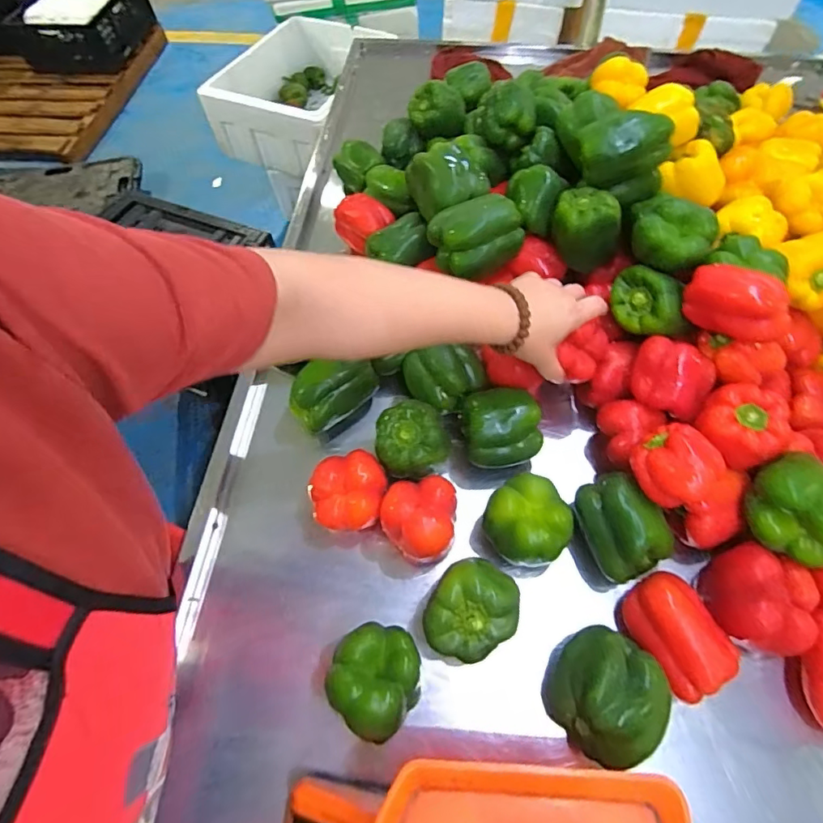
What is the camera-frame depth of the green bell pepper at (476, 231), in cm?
60.9
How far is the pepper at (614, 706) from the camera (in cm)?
41.9
